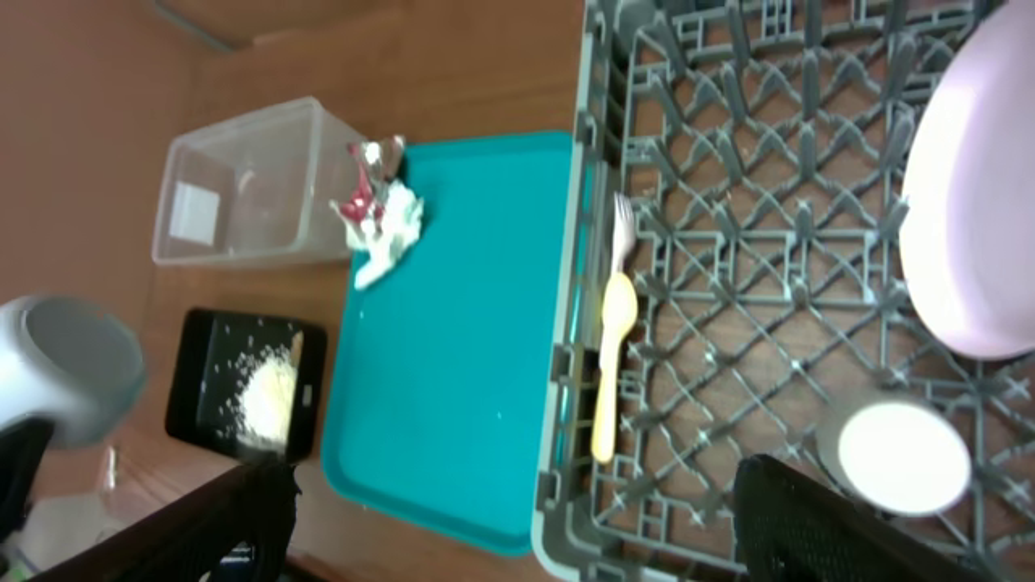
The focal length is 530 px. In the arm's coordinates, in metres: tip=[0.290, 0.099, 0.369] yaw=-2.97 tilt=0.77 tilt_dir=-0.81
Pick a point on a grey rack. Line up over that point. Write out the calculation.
Grey rack: pixel (749, 107)
Going straight down, the gripper lands at: (733, 410)
Offset right in the image ≈ 0.030 m
Offset up in the image ≈ 0.251 m
Image right, in the arm's axes = (cos(yaw), sin(yaw)) = (cos(-2.97), sin(-2.97)) = (-0.985, -0.171)
Image up, in the arm's axes = (-sin(yaw), cos(yaw)) = (0.171, -0.985)
Move = offset right × image right + offset up × image up = 0.030 × (-0.985, -0.171) + 0.251 × (0.171, -0.985) = (0.013, -0.252) m
New position = tip + move = (0.290, 0.099) + (0.013, -0.252) = (0.303, -0.153) m
Length of the move = √(0.013² + (-0.252)²) = 0.252 m
Lined up before the move (within 0.02 m)? 0.252 ≥ 0.02, so no
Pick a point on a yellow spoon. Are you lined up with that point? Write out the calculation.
Yellow spoon: pixel (620, 293)
Going straight down, the gripper lands at: (733, 410)
Offset right in the image ≈ -0.076 m
Offset up in the image ≈ 0.093 m
Image right, in the arm's axes = (cos(yaw), sin(yaw)) = (cos(-2.97), sin(-2.97)) = (-0.985, -0.171)
Image up, in the arm's axes = (-sin(yaw), cos(yaw)) = (0.171, -0.985)
Move = offset right × image right + offset up × image up = -0.076 × (-0.985, -0.171) + 0.093 × (0.171, -0.985) = (0.091, -0.079) m
New position = tip + move = (0.290, 0.099) + (0.091, -0.079) = (0.381, 0.020) m
Length of the move = √(0.091² + (-0.079)²) = 0.121 m
Lined up (within 0.02 m)? 0.121 ≥ 0.02, so no
